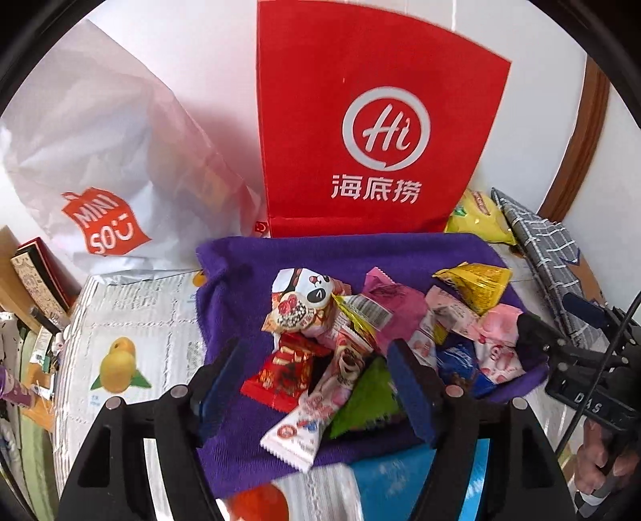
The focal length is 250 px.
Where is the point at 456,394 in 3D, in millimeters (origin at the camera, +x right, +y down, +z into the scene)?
(49, 40, 69)

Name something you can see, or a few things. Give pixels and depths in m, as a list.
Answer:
- snacks (361, 340): 0.182 m
- purple cloth (240, 281): 0.231 m

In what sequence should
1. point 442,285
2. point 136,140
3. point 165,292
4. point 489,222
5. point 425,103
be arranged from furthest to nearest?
point 489,222 > point 442,285 > point 165,292 > point 425,103 > point 136,140

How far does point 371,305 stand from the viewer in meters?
0.184

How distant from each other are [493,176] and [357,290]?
1.294 ft

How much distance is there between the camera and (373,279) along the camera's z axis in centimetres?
24.3

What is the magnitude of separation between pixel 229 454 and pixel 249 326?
0.109 metres

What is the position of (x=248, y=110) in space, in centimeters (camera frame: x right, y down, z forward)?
(-8.5, -20.9, 24.6)

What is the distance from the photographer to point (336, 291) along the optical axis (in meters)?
0.198

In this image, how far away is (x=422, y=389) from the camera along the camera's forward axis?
2.93 inches

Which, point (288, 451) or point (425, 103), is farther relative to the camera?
point (425, 103)

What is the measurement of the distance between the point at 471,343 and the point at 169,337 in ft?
1.031

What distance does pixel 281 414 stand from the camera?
0.168 metres

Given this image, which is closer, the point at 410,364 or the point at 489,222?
the point at 410,364

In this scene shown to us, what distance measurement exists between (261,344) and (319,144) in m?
0.181

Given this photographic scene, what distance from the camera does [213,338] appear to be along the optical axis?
0.600 feet

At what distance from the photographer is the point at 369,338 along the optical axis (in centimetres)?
17.8

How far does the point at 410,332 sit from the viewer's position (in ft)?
0.569
